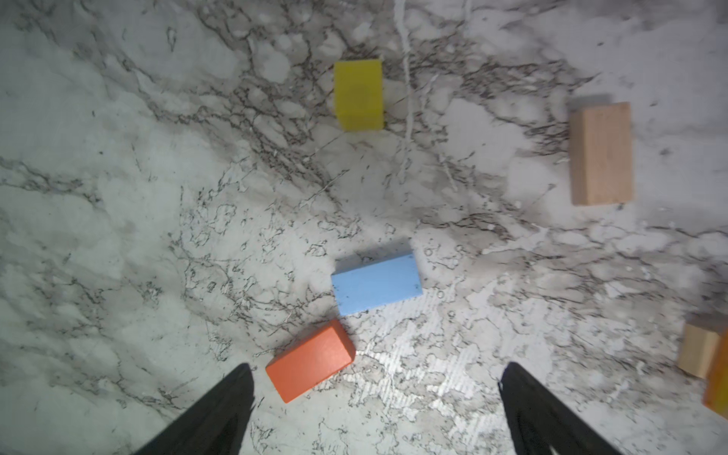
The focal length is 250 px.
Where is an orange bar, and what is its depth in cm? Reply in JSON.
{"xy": [309, 362], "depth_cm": 18.3}
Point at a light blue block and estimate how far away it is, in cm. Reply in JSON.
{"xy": [385, 281], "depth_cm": 17.6}
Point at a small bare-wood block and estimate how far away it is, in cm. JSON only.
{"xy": [600, 135], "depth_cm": 16.3}
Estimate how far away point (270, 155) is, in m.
0.192
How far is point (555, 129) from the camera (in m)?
0.178
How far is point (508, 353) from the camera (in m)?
0.188
